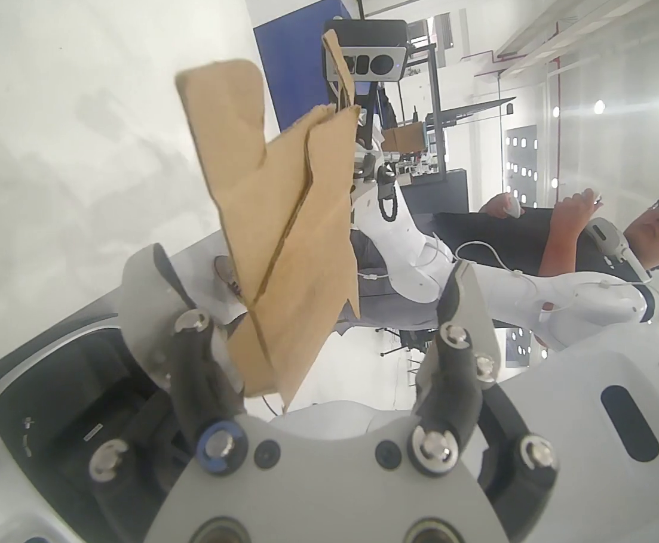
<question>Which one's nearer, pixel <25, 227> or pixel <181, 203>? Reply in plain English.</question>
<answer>Of pixel <25, 227> and pixel <181, 203>, the shallower in depth is pixel <25, 227>.</answer>
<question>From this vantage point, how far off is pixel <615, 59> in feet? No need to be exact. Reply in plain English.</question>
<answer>Along the camera's viewing axis, pixel <615, 59> is 15 ft out.</answer>
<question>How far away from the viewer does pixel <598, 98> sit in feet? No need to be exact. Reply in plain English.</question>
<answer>The estimated depth of pixel <598, 98> from the camera is 16 ft.</answer>
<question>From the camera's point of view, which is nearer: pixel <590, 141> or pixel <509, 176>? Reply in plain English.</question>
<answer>In the comparison between pixel <590, 141> and pixel <509, 176>, the closer to the camera is pixel <590, 141>.</answer>
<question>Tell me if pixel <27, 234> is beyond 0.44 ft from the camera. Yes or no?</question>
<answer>yes</answer>
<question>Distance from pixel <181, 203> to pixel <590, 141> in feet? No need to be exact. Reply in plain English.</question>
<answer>distance from pixel <590, 141> to pixel <181, 203> is roughly 25 ft</answer>
